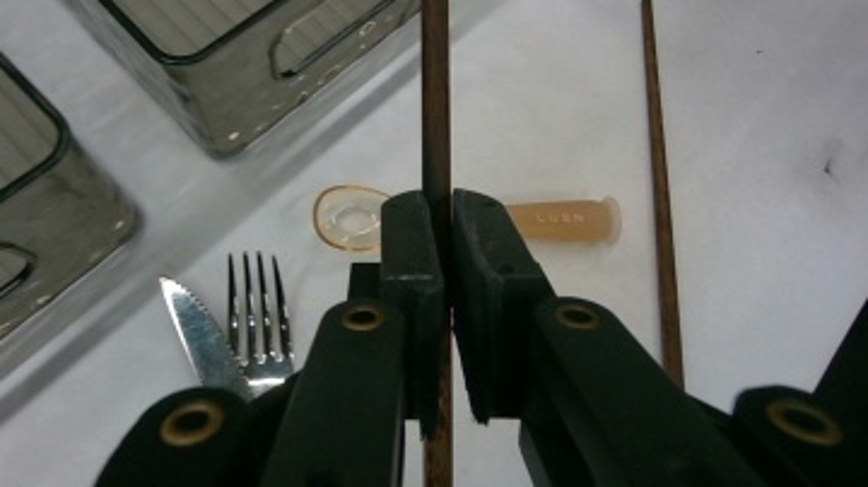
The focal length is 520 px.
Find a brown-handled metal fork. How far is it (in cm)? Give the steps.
Location: (259, 312)
Endpoints: (230, 327), (288, 320)
Size in the image = sqrt((288 - 230)^2 + (327 - 320)^2) = 58 px
Real size: about 2.2 cm
Depth = focal length * real size / size in the image = 520 * 2.2 / 58 = 19.7 cm
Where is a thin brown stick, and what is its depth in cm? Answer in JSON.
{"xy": [659, 169], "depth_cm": 24.7}
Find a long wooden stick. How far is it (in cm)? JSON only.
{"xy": [435, 148], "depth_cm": 8.9}
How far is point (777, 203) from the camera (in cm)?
25.1
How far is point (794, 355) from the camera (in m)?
0.227
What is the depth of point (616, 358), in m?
0.061
